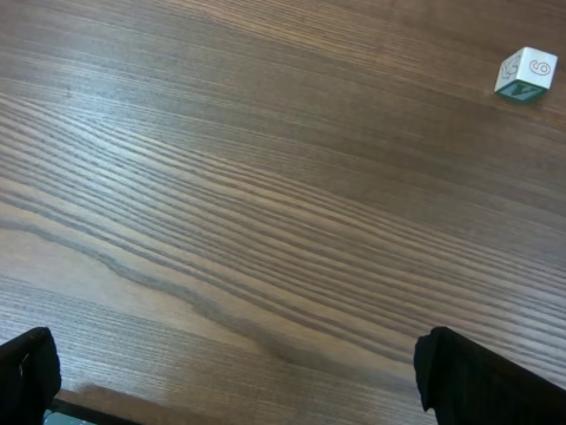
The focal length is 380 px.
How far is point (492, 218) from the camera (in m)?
0.333
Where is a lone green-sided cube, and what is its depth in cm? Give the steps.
Pixel: (526, 72)
Opposite edges: (519, 100), (532, 49)
Size in the image = √((532 − 519)² + (100 − 49)²) = 53 px
Physical size ≈ 4.2 cm
Distance = focal length × physical size / size in the image = 380 × 4.2 / 53 = 30.1 cm
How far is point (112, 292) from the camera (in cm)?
32.5
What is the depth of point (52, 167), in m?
0.334
